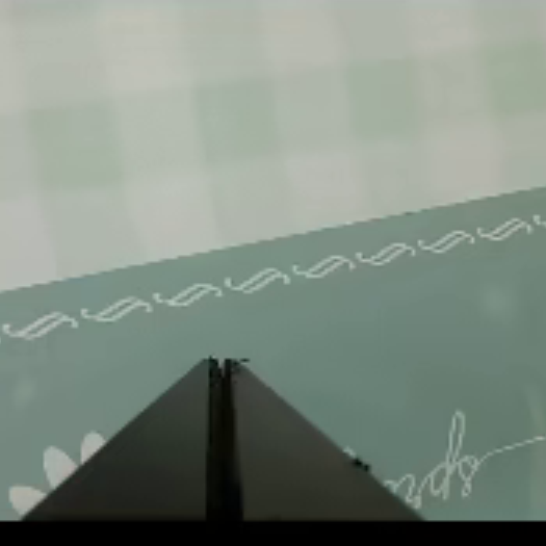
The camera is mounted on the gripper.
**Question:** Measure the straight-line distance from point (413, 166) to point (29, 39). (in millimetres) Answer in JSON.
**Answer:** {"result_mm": 194}

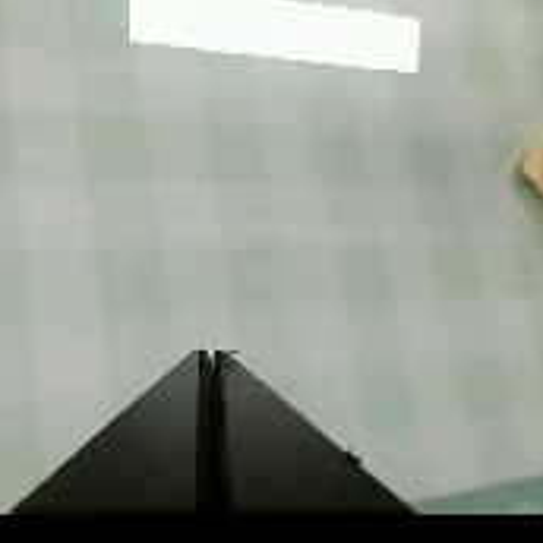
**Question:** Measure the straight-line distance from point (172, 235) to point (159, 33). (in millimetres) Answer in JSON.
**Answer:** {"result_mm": 128}

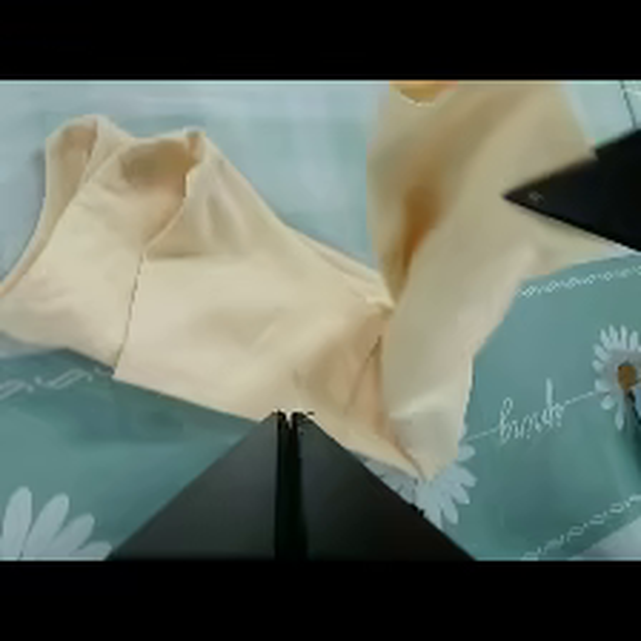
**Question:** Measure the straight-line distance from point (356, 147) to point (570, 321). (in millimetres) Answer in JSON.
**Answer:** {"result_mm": 286}

